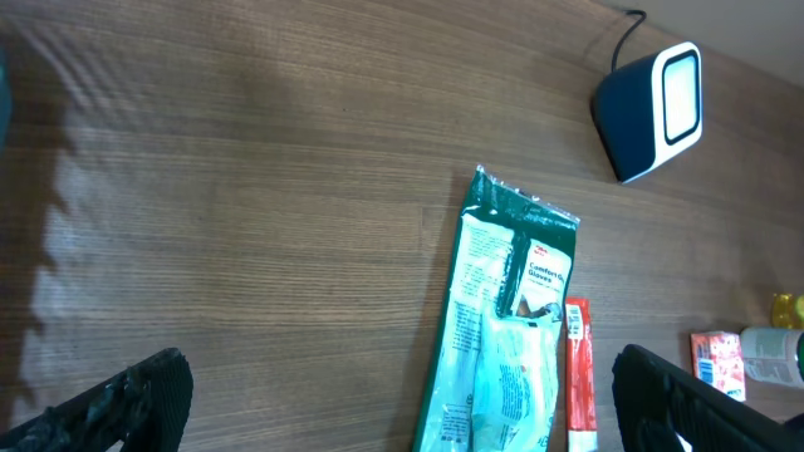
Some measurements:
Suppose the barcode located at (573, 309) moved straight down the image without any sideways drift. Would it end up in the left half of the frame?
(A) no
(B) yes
(A)
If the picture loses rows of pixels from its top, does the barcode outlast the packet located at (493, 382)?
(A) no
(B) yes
(A)
